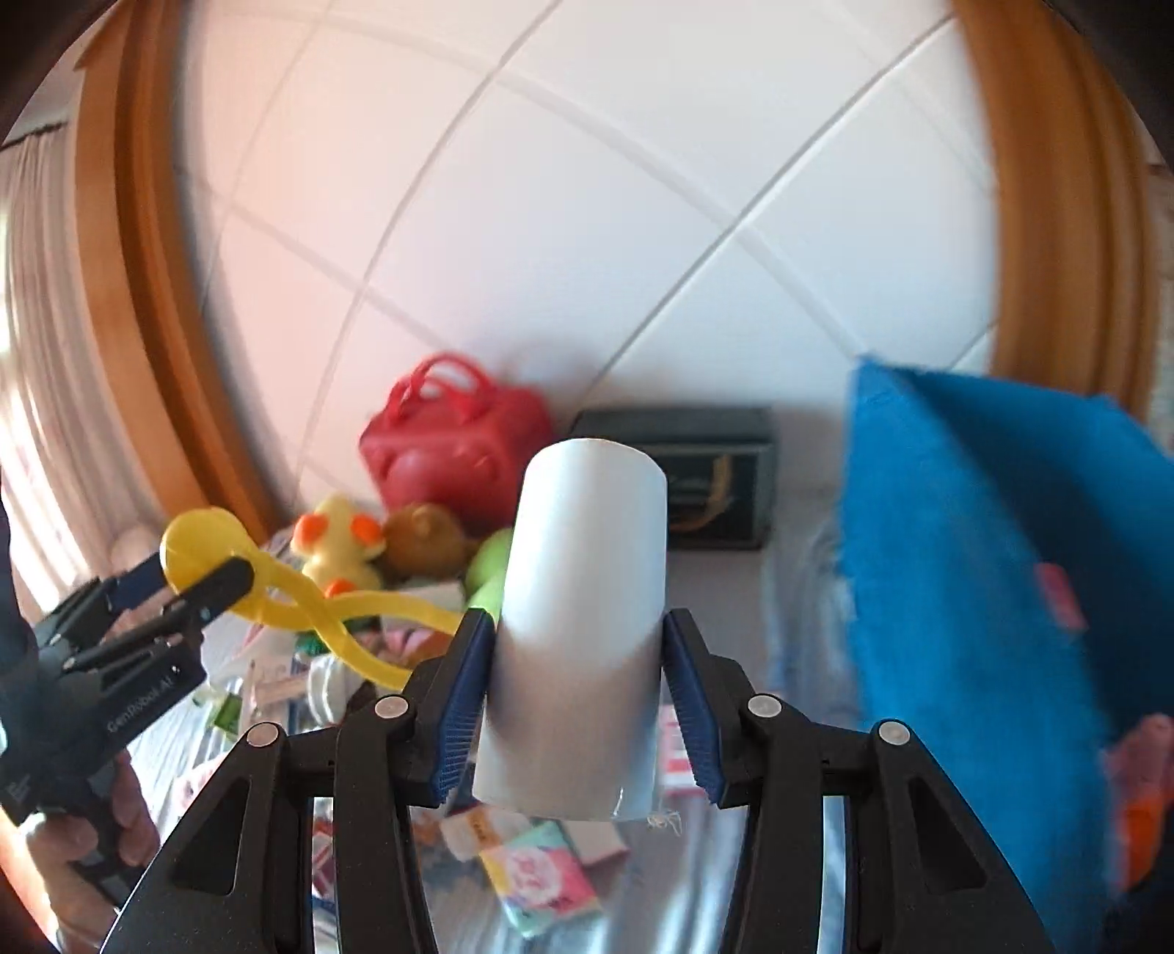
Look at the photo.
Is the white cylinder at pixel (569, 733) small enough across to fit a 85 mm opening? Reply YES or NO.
YES
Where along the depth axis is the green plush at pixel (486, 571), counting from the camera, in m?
roughly 0.542 m
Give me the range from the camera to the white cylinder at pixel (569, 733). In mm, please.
roughly 94 mm
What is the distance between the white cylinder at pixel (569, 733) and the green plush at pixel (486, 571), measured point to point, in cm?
roughly 46.2 cm
